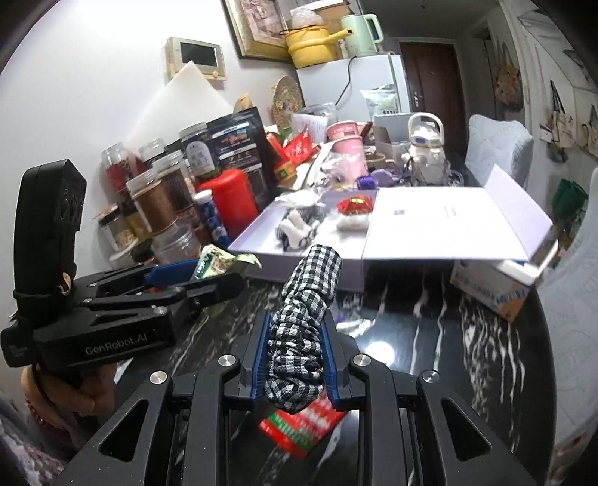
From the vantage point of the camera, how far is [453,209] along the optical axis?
0.289 m

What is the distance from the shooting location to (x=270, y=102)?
84.8cm

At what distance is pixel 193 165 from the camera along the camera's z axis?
389mm

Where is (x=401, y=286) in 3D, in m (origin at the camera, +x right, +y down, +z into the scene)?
(0.151, 0.044, 0.298)

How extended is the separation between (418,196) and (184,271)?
37.4 centimetres

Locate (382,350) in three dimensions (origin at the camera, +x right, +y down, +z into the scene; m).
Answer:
(0.100, 0.108, 0.229)

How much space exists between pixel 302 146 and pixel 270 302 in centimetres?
45.3

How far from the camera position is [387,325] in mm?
255

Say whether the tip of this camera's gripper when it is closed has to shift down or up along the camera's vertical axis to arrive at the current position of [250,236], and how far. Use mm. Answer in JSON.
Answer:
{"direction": "up", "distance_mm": 72}

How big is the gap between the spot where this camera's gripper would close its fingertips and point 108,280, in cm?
14.3

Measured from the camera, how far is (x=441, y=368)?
0.616ft

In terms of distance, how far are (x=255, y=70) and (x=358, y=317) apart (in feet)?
3.277

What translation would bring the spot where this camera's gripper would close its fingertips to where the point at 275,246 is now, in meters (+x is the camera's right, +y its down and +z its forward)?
(-0.037, -0.053, 0.317)

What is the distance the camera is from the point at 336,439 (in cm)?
16.3

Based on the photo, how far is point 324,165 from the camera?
1.486 feet

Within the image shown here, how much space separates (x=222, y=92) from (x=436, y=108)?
3.581 m

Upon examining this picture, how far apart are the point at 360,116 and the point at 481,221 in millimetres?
893

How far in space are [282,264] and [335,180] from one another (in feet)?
0.791

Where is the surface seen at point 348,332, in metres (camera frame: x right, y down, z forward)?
(0.066, 0.093, 0.263)

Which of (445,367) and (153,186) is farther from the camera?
(153,186)

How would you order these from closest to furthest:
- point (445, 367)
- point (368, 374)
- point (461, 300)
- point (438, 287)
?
point (368, 374) < point (445, 367) < point (461, 300) < point (438, 287)

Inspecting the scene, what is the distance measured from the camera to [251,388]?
6.7 centimetres

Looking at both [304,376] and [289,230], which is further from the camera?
[289,230]

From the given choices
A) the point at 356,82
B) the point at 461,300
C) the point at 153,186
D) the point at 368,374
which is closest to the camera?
the point at 368,374

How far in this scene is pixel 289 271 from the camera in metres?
0.342

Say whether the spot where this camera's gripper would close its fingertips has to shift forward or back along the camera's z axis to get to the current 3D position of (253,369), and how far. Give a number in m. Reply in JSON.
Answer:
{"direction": "back", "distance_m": 0.055}

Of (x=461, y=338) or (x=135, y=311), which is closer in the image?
(x=135, y=311)
